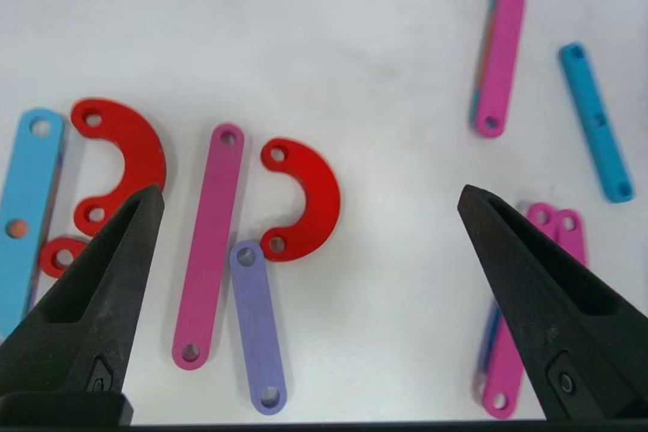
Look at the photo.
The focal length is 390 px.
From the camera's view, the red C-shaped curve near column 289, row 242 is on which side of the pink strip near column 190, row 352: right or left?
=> right
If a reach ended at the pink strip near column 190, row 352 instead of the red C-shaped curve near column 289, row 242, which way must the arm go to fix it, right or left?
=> right
